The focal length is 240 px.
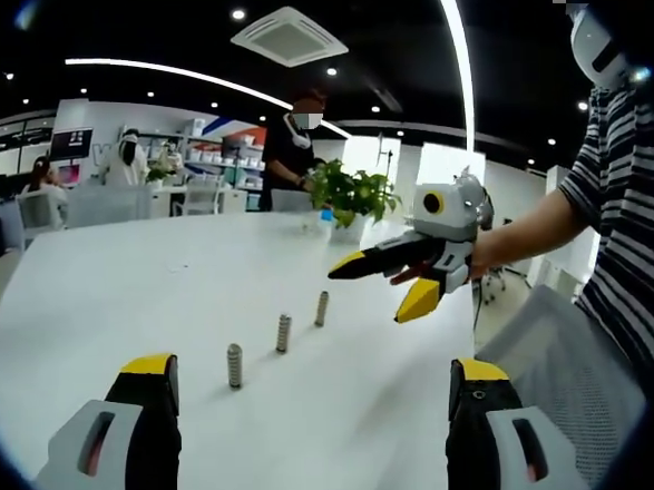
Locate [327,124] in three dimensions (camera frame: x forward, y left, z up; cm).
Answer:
(552.0, -1.8, 312.3)

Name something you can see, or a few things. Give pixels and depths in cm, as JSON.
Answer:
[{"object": "potted plant", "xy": [352, 195], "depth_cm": 90.6}, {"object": "springs", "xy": [282, 333], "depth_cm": 27.0}]

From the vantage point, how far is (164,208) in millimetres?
2247

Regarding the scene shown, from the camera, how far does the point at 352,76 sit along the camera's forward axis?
3293 millimetres

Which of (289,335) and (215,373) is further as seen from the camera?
(289,335)

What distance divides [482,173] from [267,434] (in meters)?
5.48

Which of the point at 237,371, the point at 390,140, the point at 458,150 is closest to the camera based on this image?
the point at 237,371

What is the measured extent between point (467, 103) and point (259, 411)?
3.61 metres

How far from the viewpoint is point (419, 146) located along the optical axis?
4898 millimetres

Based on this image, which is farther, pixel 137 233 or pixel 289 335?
pixel 137 233

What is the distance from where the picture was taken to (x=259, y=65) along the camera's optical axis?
303.7 centimetres

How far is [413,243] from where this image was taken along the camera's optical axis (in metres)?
0.27

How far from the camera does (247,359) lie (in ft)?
0.83

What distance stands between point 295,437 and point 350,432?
0.05 meters

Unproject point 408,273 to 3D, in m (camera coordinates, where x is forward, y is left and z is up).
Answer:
(0.297, -0.108, -0.037)

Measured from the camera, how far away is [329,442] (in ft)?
0.52

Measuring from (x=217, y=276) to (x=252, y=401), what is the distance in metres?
0.32

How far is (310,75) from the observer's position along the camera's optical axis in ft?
11.22
